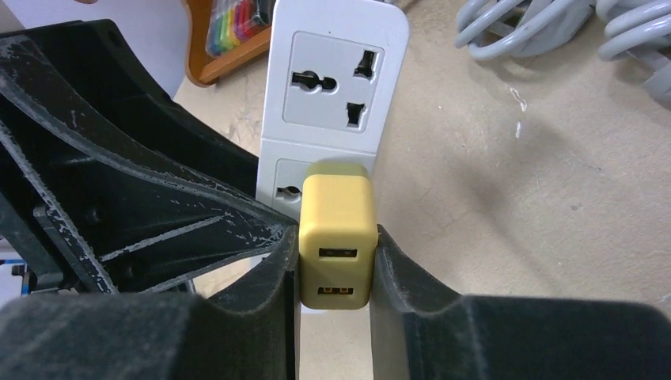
Prompt: Quick one: the spot at (548,154) nearer the lens than the spot at (628,31)?
Response: No

Prompt: What distance separates the spot at (545,291) from the camera (centimetres)? Reply in plain English.
Response: I'd say 18.2 cm.

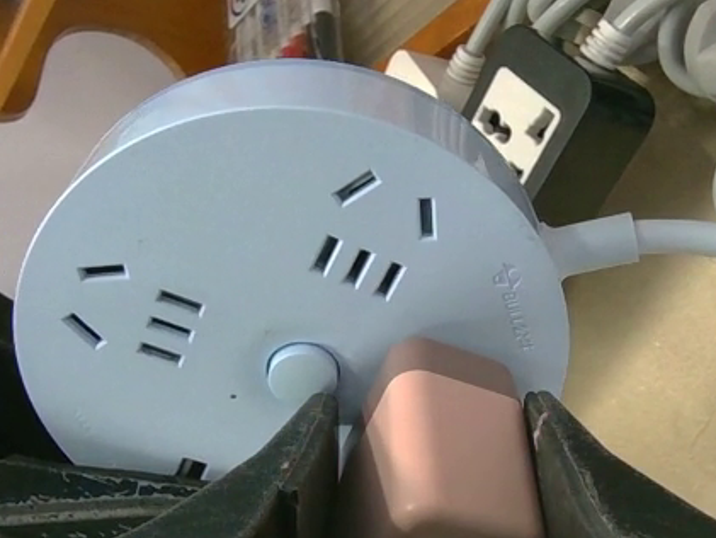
Prompt: Quick one: the spot at (347,208) nearer the lens than the spot at (456,484)?
Response: No

Prompt: What distance separates the spot at (363,87) from the camera (centimetres)? Reply in plain English.
Response: I'd say 13.2 cm.

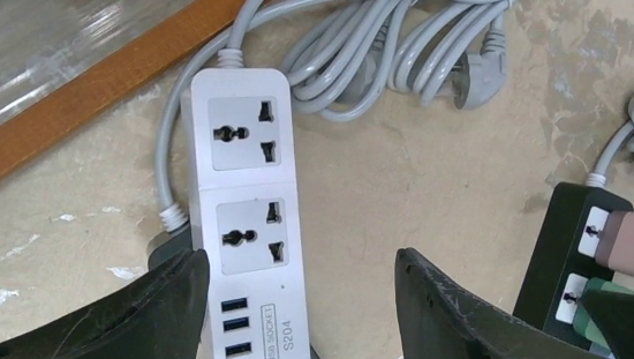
Prompt: Quick one: the spot at (27,179) nearer the lens than the spot at (599,117)?
Response: Yes

Prompt: What distance separates the spot at (272,352) from the camera (centimetres)? Reply in plain English.
Response: I'd say 24.5 cm.

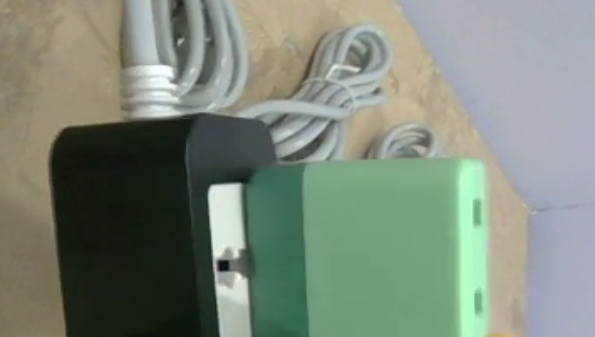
Prompt: Quick one: the spot at (181,2) nearer the lens than the spot at (560,86)?
Response: Yes

Prompt: What distance separates the spot at (243,42) from the camera (centimetres)? Reply in plain English.
Response: I'd say 37.3 cm.

